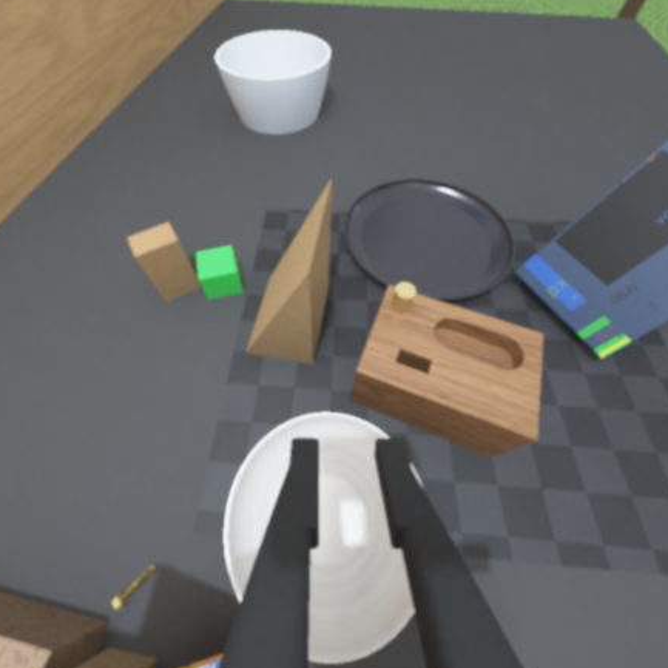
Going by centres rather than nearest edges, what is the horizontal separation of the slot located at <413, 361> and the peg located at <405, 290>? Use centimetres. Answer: 4.6
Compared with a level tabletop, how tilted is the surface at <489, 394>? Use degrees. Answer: 0
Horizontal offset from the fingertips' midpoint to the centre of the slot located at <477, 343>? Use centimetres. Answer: 13.1
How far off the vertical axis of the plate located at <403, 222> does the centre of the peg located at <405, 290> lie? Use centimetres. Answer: 14.1
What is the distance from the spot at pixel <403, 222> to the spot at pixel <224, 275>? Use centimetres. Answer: 21.5
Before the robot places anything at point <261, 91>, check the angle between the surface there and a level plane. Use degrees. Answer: 80
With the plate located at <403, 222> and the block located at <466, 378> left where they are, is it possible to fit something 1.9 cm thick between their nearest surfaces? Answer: yes
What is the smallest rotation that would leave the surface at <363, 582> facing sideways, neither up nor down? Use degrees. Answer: 44
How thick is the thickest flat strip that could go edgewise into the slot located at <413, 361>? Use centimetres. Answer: 1.1
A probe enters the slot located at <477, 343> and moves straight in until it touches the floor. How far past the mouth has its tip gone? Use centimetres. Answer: 1.5
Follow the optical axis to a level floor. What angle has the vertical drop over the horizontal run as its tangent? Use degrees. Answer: 62
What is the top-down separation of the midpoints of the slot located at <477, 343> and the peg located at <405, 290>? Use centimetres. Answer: 6.0
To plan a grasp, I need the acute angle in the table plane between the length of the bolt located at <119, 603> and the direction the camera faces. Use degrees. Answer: 40
